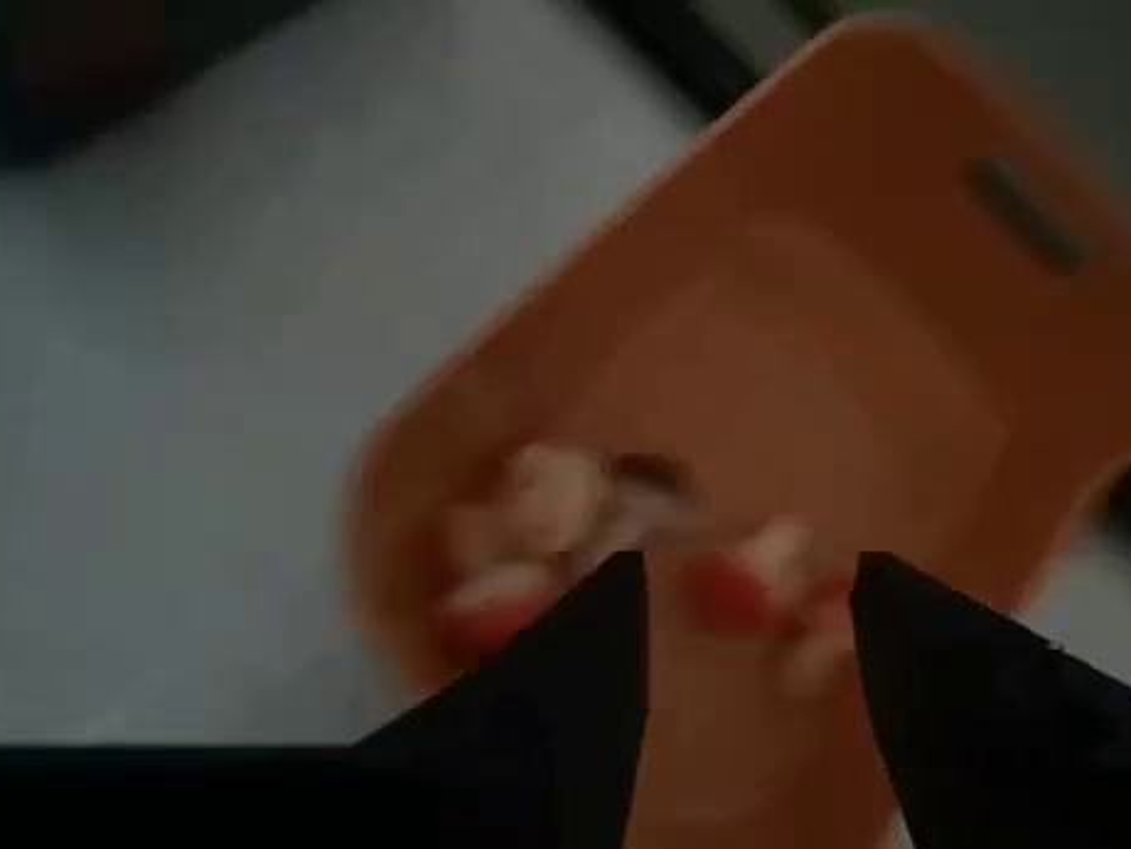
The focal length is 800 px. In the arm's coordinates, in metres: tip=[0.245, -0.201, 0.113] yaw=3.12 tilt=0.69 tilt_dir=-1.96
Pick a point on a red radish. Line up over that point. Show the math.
Red radish: pixel (743, 581)
Spot straight below the gripper: (597, 629)
Error right in the image ≈ 0.036 m
Error up in the image ≈ 0.013 m
Image right, in the arm's axes = (cos(yaw), sin(yaw)) = (cos(3.12), sin(3.12)) = (-1.000, 0.022)
Image up, in the arm's axes = (-sin(yaw), cos(yaw)) = (-0.022, -1.000)
Move = error right · image right + error up · image up = 0.036 · (-1.000, 0.022) + 0.013 · (-0.022, -1.000) = (-0.036, -0.012) m
New position = tip + move = (0.245, -0.201) + (-0.036, -0.012) = (0.209, -0.213) m
Distance to move = √((-0.036)² + (-0.012)²) = 0.038 m
Lined up already (within 0.02 m)? 0.038 ≥ 0.02, so no
